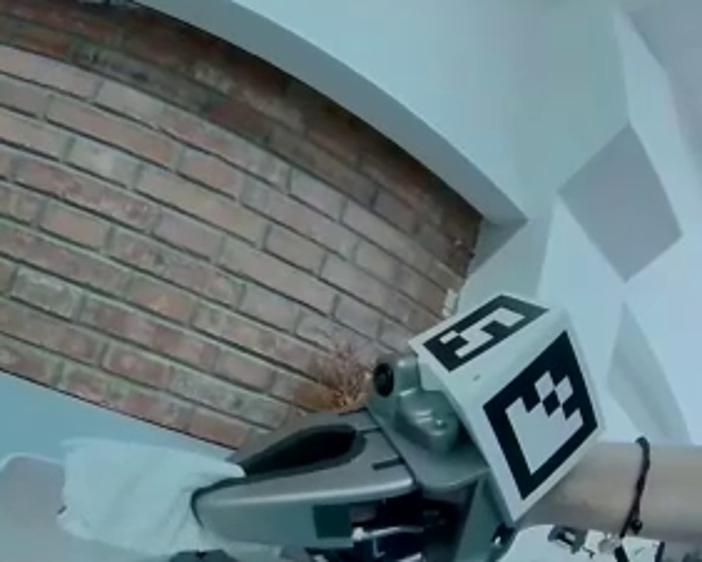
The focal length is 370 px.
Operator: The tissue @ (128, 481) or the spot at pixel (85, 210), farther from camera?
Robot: spot at pixel (85, 210)
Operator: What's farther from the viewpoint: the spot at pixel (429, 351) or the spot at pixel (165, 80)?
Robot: spot at pixel (165, 80)
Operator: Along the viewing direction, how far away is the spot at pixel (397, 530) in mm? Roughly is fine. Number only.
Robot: 156
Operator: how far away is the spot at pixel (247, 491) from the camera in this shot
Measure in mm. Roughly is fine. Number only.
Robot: 149
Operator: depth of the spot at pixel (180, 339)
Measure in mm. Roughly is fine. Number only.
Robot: 570
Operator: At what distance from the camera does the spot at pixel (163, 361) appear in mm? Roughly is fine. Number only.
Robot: 550
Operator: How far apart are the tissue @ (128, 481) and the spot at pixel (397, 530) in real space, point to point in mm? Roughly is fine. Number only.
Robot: 131
